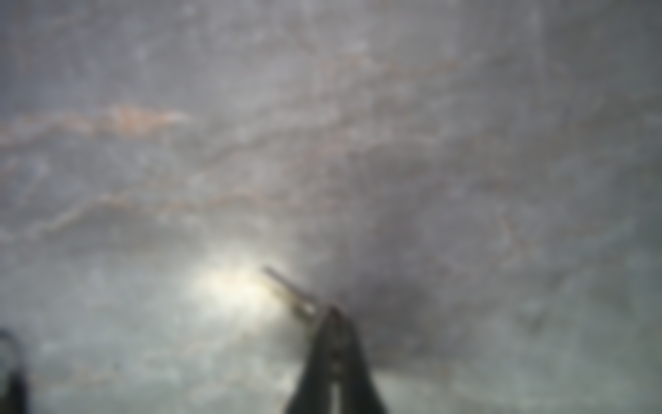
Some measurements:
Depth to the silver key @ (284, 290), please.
9.9 centimeters
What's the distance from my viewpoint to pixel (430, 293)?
9.6 centimeters
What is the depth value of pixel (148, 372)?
10.8 centimeters
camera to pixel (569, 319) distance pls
9.4 centimeters
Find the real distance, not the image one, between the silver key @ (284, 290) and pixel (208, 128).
6.9 centimeters
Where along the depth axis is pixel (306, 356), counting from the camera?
10.2 centimeters
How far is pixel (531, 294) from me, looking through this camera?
9.3 centimeters
